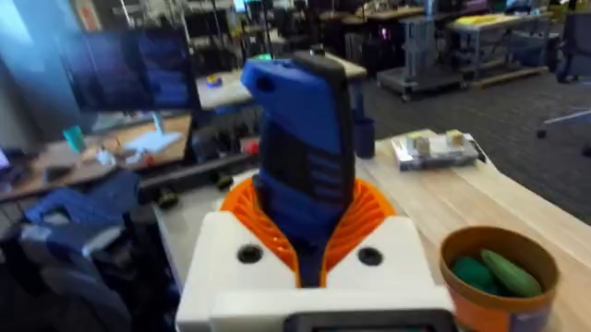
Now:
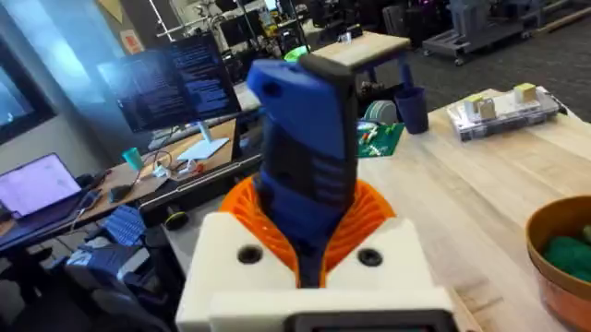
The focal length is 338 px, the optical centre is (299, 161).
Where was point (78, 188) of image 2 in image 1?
[6, 162]
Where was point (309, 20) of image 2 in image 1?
[275, 30]
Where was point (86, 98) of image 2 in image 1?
[24, 64]
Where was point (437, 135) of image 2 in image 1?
[381, 162]
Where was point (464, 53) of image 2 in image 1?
[412, 91]
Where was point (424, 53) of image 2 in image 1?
[377, 85]
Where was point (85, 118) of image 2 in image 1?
[20, 87]
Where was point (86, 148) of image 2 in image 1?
[14, 117]
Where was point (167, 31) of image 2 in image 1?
[126, 10]
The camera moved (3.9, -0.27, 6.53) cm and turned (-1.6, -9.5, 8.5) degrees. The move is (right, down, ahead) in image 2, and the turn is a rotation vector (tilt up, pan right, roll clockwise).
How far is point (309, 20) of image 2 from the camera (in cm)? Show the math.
In image 1: (275, 30)
Lens distortion: small
With the camera's turn undone = (275, 30) rotated by (1.6, 9.5, -8.5) degrees = (311, 20)
Shift in x = 311 - 309 = 2 px, too small to triangulate
Depth ≈ 460.0 cm
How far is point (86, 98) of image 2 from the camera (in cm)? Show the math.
In image 1: (24, 64)
Lens distortion: small
With the camera's turn undone = (24, 64) rotated by (1.6, 9.5, -8.5) degrees = (95, 99)
Shift in x = 95 - 86 = 9 px, too small to triangulate
Depth ≈ 283.3 cm
